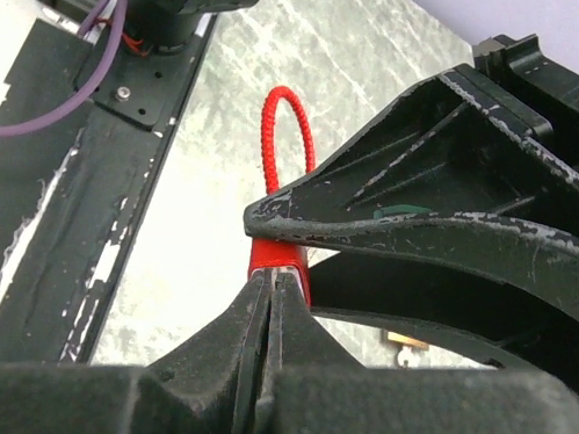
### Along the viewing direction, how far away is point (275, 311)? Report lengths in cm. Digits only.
11.0

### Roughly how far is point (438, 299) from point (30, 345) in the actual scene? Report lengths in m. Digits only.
0.302

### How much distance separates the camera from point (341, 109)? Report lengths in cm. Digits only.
55.7

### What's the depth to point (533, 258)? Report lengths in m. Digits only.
0.106

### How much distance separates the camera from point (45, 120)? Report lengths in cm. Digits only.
33.5

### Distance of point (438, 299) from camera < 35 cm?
yes

